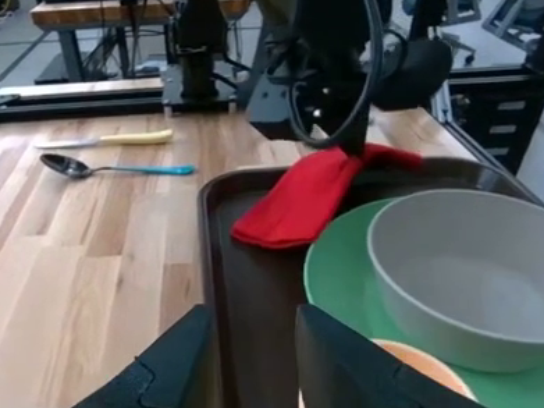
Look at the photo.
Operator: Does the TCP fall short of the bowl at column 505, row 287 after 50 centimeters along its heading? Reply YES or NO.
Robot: NO
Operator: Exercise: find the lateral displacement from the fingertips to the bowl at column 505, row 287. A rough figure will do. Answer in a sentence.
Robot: The off-center distance of the bowl at column 505, row 287 from the gripper centerline is 23 centimeters right.
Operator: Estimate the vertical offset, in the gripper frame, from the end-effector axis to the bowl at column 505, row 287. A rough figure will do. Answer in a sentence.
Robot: The TCP, moving up or down in the gripper frame to center on the bowl at column 505, row 287, needs to go 10 centimeters down.
